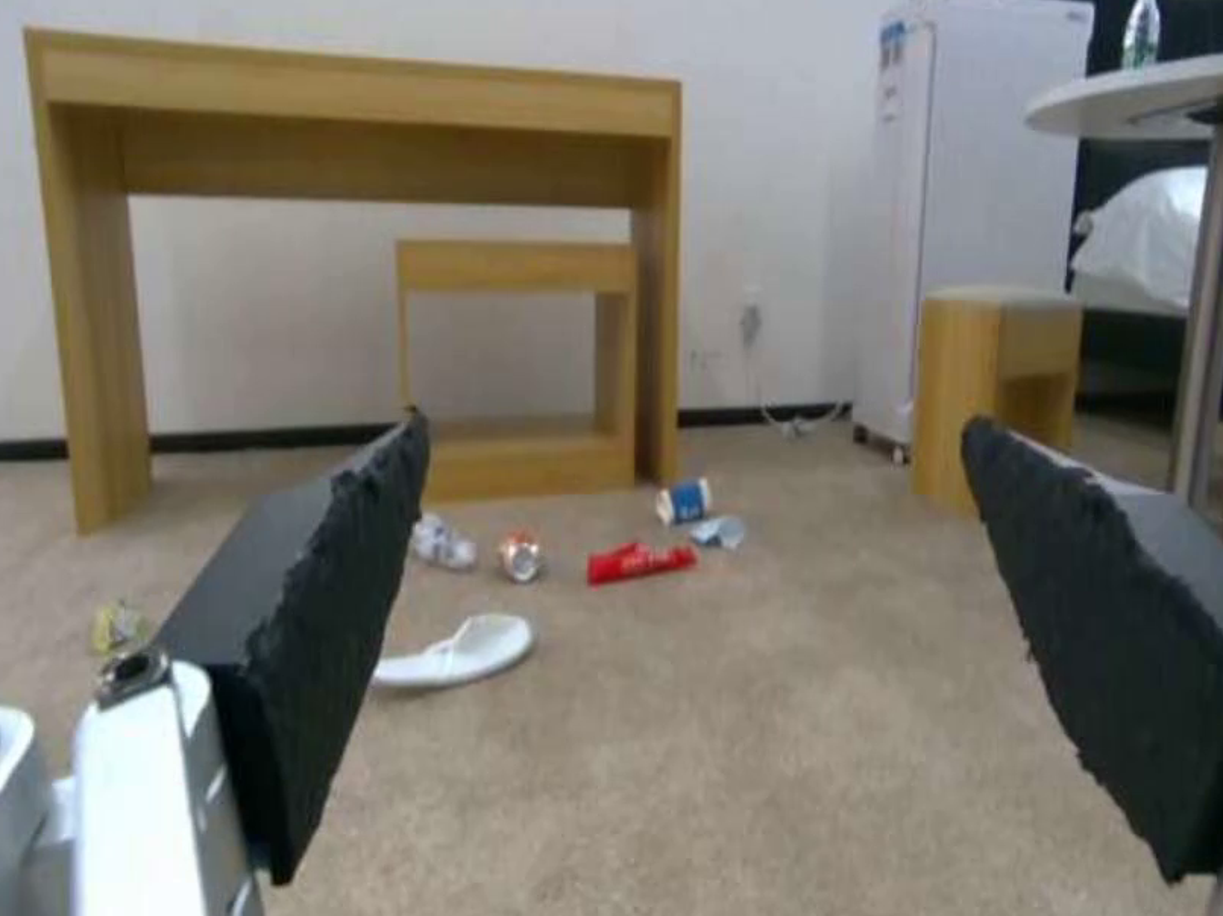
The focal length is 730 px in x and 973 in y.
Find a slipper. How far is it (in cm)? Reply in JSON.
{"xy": [490, 642], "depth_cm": 110.3}
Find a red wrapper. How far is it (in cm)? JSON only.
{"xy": [627, 561], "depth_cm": 137.8}
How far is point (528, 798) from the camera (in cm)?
84.0
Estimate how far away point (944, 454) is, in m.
1.830
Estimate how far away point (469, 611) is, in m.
1.246
